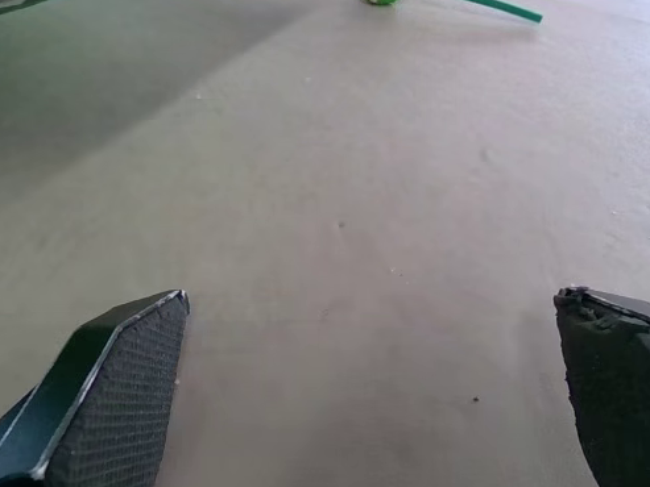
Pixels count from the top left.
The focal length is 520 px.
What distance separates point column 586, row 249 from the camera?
13.4 cm

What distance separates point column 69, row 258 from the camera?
11.6 cm

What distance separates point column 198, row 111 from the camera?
16.3 cm

